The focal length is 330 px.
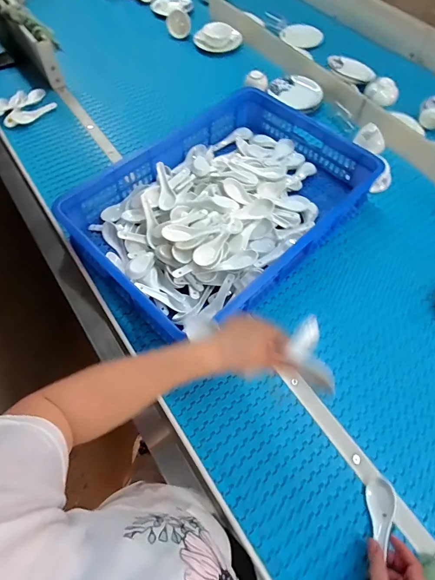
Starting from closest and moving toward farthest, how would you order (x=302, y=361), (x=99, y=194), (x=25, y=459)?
1. (x=25, y=459)
2. (x=302, y=361)
3. (x=99, y=194)

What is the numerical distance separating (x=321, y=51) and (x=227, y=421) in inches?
50.01

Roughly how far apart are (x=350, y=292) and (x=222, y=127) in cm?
52.8

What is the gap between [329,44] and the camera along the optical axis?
1.166 metres

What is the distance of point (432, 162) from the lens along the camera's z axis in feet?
2.714

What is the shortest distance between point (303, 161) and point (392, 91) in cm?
41.8

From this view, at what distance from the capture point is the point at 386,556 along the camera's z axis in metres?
0.459

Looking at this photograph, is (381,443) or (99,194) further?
(99,194)

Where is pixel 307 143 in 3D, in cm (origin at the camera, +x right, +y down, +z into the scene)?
(22.5, -36.6, 83.6)

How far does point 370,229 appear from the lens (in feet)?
2.506

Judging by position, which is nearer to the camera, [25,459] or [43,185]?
[25,459]

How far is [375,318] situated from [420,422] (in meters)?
0.193

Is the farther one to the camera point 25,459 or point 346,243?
point 346,243

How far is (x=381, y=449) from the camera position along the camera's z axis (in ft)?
1.782

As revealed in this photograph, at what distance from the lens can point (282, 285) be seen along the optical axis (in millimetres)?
684

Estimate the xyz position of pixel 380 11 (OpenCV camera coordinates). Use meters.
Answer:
(0.548, -0.934, 1.125)

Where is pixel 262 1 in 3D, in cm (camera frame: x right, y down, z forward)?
(17.4, -110.8, 128.6)

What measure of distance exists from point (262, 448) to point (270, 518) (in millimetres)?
94

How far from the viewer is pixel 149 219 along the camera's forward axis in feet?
2.240

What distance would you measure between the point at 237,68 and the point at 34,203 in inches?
31.55

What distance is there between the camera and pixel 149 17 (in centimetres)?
126.4

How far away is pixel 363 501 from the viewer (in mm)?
505

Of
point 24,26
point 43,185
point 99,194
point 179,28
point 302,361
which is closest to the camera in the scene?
point 302,361
